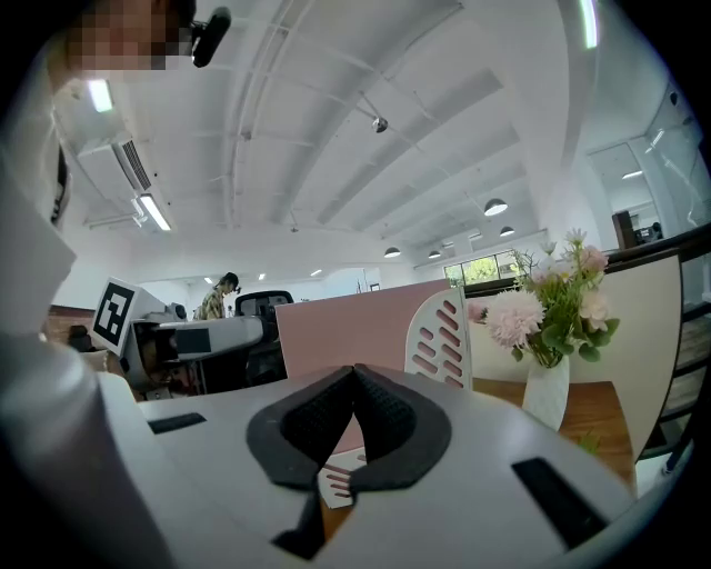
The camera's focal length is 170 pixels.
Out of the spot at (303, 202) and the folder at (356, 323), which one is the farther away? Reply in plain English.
Of the spot at (303, 202) and the folder at (356, 323), the one with the larger depth is the spot at (303, 202).
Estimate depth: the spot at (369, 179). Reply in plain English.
The z-distance from the camera to the spot at (369, 179) is 3.27 meters.
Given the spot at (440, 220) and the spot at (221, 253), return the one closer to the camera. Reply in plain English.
Between the spot at (221, 253) and the spot at (440, 220), the nearer to the camera turns out to be the spot at (221, 253).
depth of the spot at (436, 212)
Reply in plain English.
The spot at (436, 212) appears at a camera distance of 4.38 meters.
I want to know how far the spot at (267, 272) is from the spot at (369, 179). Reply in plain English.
The Euclidean distance from the spot at (267, 272) to the spot at (369, 179) measures 3.38 meters.
